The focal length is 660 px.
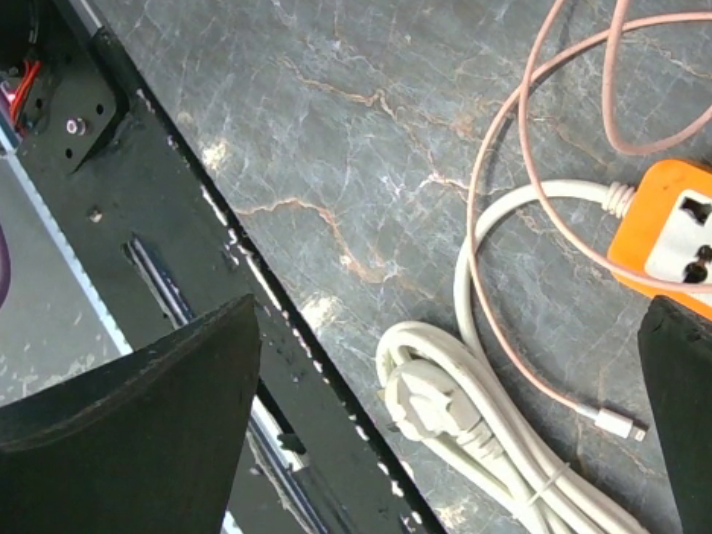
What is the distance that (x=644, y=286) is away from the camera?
22.6 centimetres

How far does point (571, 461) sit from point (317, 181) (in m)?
0.18

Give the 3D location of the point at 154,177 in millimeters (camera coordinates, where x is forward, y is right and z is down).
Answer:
(400, -114, -53)

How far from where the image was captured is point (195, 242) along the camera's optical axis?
0.39 m

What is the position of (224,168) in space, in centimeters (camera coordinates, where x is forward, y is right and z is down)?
(37.2, -7.0, -5.4)

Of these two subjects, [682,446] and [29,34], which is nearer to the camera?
[682,446]

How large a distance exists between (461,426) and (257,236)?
6.16 inches

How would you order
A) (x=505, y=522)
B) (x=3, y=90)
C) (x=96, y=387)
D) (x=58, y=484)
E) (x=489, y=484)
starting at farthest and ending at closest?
(x=3, y=90) > (x=505, y=522) > (x=489, y=484) > (x=96, y=387) > (x=58, y=484)

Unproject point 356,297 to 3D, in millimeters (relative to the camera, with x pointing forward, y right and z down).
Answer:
(335, 2, 15)

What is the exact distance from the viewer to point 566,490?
26.8 cm

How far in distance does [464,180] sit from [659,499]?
160mm

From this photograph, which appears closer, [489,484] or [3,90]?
[489,484]

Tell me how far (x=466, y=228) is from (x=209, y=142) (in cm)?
16.1

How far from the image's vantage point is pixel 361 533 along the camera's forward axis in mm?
358

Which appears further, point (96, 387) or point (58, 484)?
point (96, 387)

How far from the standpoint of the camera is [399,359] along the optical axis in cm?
30.6

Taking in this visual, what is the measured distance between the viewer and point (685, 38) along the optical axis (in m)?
0.23

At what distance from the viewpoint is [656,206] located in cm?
21.8

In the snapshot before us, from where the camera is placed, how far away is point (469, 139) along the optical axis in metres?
0.29

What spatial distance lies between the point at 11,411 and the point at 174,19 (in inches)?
12.88

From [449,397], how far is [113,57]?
0.28 meters

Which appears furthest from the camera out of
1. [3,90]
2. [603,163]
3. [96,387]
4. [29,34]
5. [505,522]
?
[3,90]

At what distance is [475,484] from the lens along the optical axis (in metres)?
0.31
